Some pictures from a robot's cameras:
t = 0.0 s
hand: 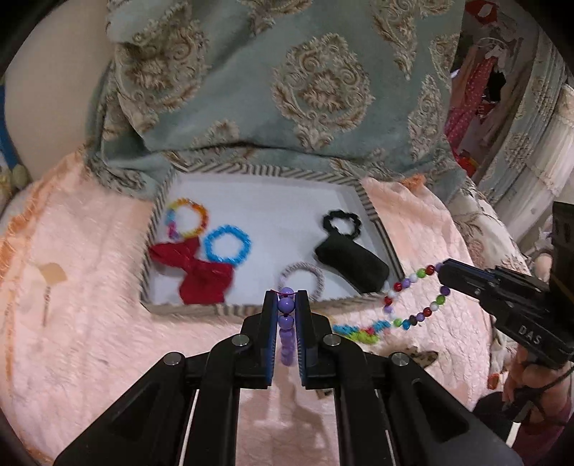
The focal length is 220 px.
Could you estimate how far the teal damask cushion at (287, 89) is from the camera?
Around 32.1 cm
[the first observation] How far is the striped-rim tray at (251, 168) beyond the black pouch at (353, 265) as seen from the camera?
Around 6.1 cm
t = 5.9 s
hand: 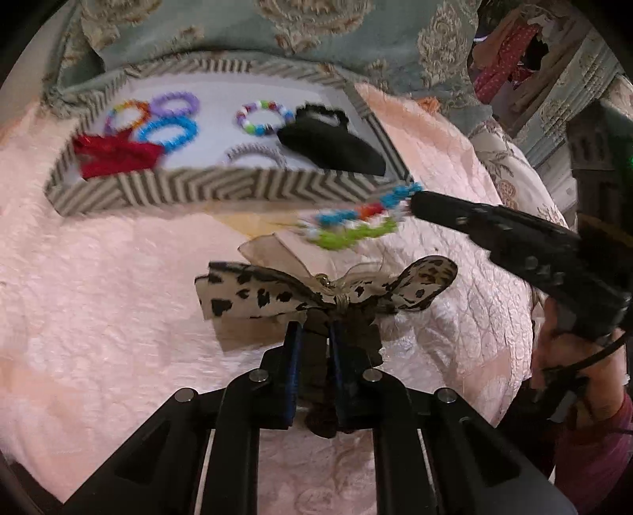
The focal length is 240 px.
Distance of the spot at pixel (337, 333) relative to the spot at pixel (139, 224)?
Around 15.5 cm
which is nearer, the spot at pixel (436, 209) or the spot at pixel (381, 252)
The spot at pixel (436, 209)
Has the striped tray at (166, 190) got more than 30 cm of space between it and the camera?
No
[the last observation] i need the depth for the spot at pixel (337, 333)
Around 10.4 cm
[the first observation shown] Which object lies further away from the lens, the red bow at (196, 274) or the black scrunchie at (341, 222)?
The black scrunchie
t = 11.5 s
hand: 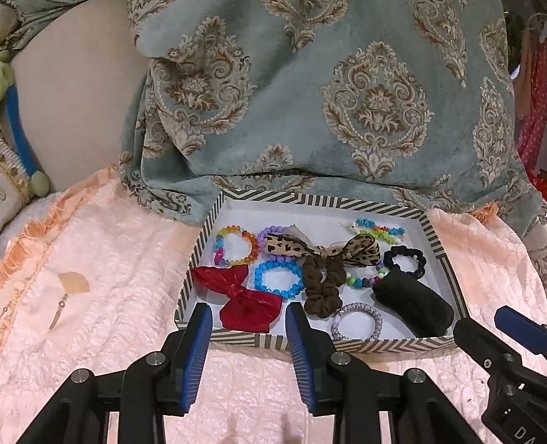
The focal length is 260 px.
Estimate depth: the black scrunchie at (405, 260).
Around 33.5 cm
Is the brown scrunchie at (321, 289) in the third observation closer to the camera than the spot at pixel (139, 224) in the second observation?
No
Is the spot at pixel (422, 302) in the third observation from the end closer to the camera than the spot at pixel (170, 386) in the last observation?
No
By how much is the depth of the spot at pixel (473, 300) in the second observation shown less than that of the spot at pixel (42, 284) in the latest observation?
5.4 cm
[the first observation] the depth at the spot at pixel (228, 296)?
Around 24.0 cm
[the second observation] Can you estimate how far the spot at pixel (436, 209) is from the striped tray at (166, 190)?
Around 17.8 cm
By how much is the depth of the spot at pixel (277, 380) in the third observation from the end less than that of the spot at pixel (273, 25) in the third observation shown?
13.7 cm
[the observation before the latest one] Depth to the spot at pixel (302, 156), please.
Around 22.1 cm
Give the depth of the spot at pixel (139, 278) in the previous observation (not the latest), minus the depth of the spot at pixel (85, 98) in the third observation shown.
-29.4 cm
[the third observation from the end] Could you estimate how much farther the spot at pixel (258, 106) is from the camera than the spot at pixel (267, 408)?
Around 15.6 cm
